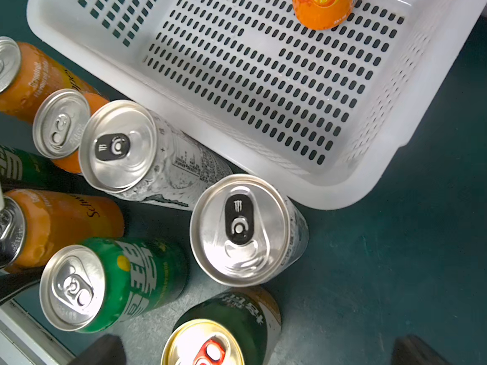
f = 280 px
Prompt: Let's figure out how wide the green Sprite can @ (106, 279) is. Tell me briefly.
Response: In reality, the green Sprite can @ (106, 279) is 2.4 in wide.

Prompt: camera to the white basket @ (178, 24) distance pls
Tell me briefly.
Response: The distance between the lens and the white basket @ (178, 24) is 13.7 in.

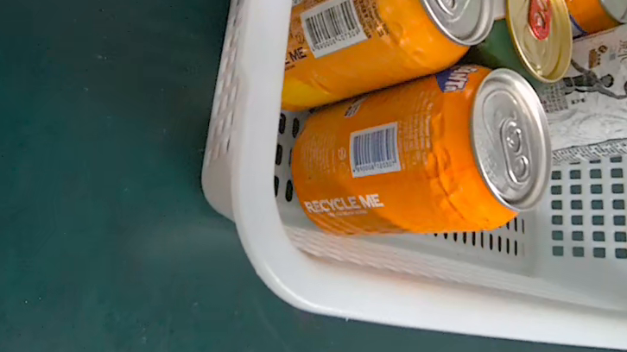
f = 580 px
Prompt: Let's figure out how wide the orange can @ (426, 157) is. Tell me briefly.
Response: In reality, the orange can @ (426, 157) is 2.3 in wide.

Prompt: camera to the white perforated basket @ (592, 272) distance pls
Tell me briefly.
Response: The distance between the lens and the white perforated basket @ (592, 272) is 15.4 in.

